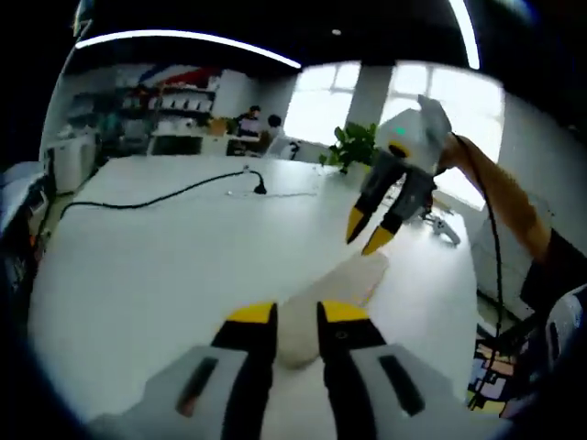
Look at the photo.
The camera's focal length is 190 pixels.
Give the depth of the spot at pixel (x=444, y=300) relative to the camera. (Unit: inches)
about 9.5 inches

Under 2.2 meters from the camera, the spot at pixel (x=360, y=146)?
yes

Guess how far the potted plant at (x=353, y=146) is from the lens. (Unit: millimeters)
about 905 millimeters

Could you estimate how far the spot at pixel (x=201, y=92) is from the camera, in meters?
about 3.311 meters

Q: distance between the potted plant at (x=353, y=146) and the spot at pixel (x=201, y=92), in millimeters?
about 4314 millimeters

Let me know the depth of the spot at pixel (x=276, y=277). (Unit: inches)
about 9.4 inches

